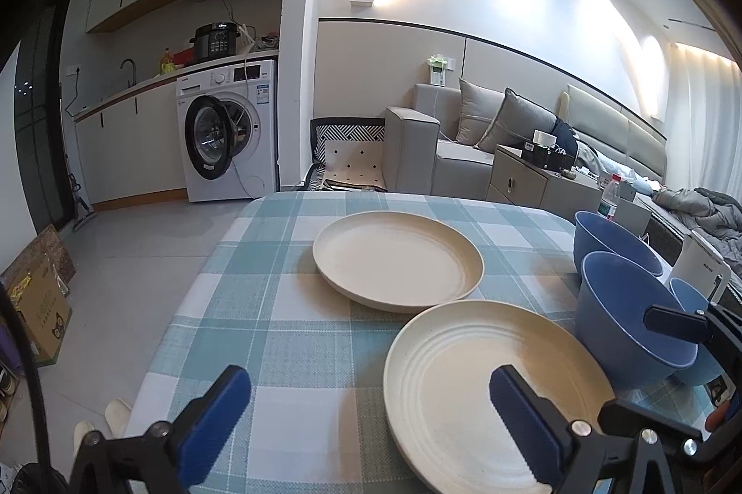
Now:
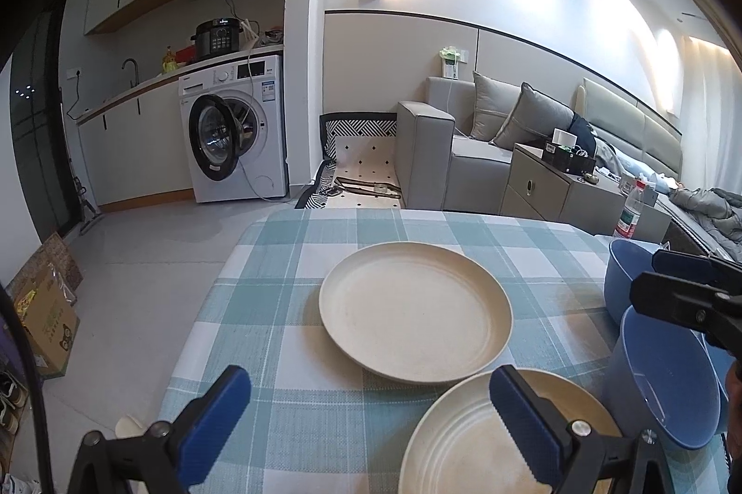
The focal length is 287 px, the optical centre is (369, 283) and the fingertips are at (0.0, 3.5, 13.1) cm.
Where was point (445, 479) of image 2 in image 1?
[428, 389]
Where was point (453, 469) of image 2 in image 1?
[434, 381]
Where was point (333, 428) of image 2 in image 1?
[323, 350]
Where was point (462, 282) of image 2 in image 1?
[439, 244]
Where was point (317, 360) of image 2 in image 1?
[310, 298]
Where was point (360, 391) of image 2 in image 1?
[347, 321]
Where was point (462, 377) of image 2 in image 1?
[438, 304]
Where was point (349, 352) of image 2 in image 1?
[338, 285]
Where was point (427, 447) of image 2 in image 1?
[409, 357]
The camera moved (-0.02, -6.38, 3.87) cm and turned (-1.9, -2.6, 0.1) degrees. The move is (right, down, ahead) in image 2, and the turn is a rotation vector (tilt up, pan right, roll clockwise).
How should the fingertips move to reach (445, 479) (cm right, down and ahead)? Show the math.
Match in image 1: (428, 389)
Lens distortion: too large to triangulate
Depth by eye ≈ 16.2 cm
Right of the camera ≈ 5.3 cm
Down from the camera ≈ 13.8 cm
From the fingertips = (right, down, depth) − fingertips = (5.3, 13.8, 16.2) − (0.0, 3.5, 13.1) = (5.3, 10.3, 3.1) cm
Between the fingers? no
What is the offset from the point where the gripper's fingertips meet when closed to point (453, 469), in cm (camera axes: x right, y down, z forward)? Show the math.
Match in image 1: (434, 381)
Lens distortion: too large to triangulate
Depth by eye ≈ 16.8 cm
Right of the camera ≈ 6.0 cm
Down from the camera ≈ 13.4 cm
From the fingertips = (right, down, depth) − fingertips = (6.0, 13.4, 16.8) − (0.0, 3.5, 13.1) = (6.0, 9.9, 3.7) cm
Between the fingers? no
